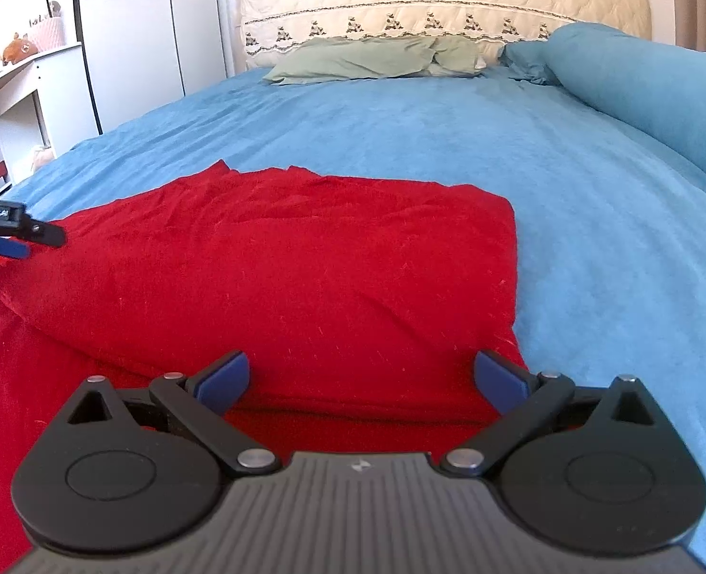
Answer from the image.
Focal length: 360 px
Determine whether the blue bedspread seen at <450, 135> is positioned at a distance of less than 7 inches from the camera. no
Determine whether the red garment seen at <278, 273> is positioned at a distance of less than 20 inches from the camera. yes
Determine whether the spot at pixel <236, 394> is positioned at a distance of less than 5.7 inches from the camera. yes
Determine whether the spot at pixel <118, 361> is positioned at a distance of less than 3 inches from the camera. no
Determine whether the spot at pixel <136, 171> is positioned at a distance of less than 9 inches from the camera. no
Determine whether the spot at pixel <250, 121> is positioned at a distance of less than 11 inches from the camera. no
